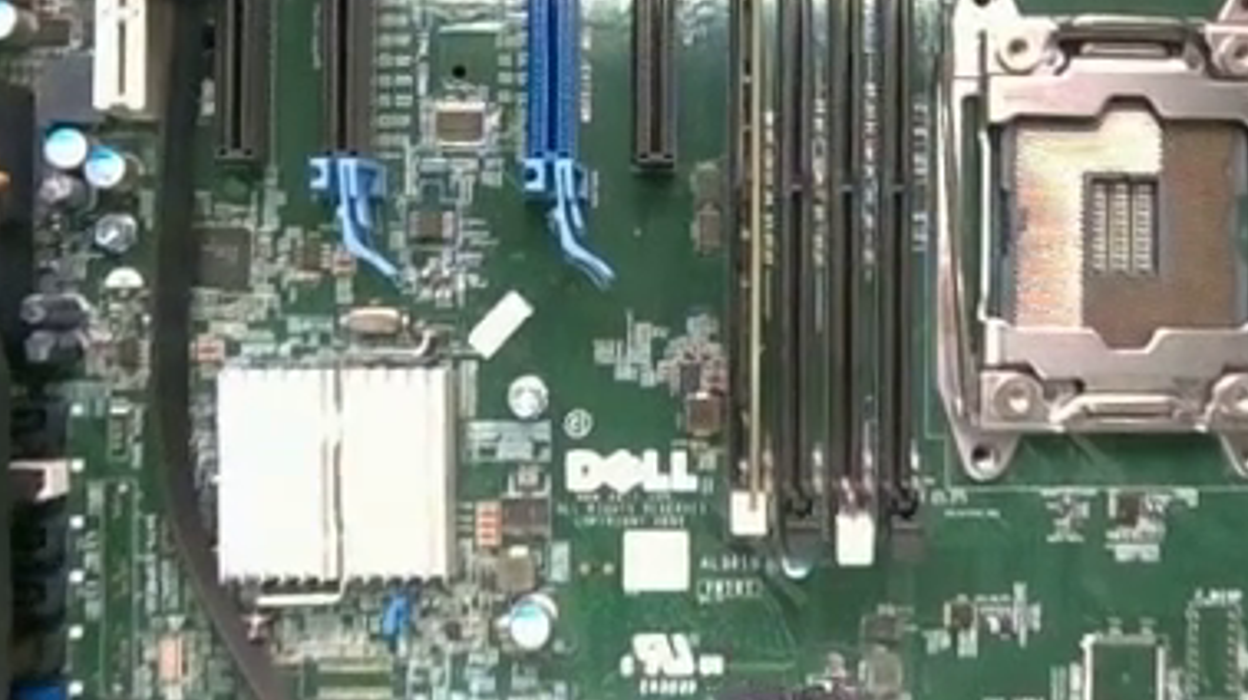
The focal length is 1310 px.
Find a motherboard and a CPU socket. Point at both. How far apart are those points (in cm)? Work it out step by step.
Motherboard: pixel (817, 216), depth: about 26.4 cm
CPU socket: pixel (1117, 219), depth: about 26.7 cm
Gap across the image: about 6.2 cm
Depth gap = 26.7 - 26.4 = 0.3 cm
Straight-line distance = sqrt(gap across the image^2 + depth gap^2) = sqrt(6.2^2 + 0.3^2) = 6.2 cm
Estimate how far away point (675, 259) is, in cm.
26.5
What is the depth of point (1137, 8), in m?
0.269
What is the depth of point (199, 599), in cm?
25.5
